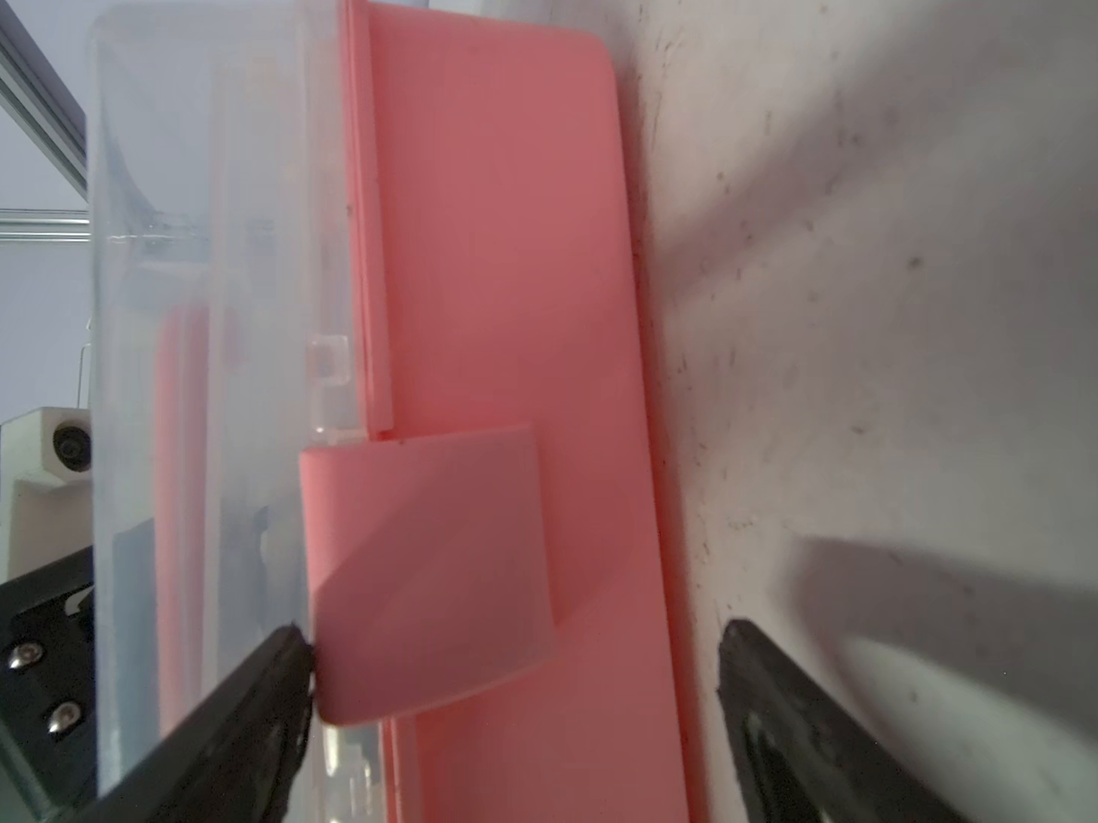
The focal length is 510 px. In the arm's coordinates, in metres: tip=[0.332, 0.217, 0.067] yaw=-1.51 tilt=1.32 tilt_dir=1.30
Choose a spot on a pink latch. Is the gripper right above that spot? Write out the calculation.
Pink latch: pixel (430, 567)
Spot straight below the gripper: (756, 605)
Offset right in the picture ≈ -0.009 m
Offset up in the picture ≈ 0.013 m
Picture right, in the arm's axes = (cos(yaw), sin(yaw)) = (cos(-1.51), sin(-1.51)) = (0.061, -0.998)
Picture up, in the arm's axes = (-sin(yaw), cos(yaw)) = (0.998, 0.061)
Move = offset right · picture right + offset up · picture up = -0.009 · (0.061, -0.998) + 0.013 · (0.998, 0.061) = (0.012, 0.010) m
Goal = tip + move = (0.332, 0.217) + (0.012, 0.010) = (0.344, 0.227) m
Length of the move = √(0.012² + 0.010²) = 0.016 m
Lined up (within 0.02 m)? 0.016 < 0.02, so yes
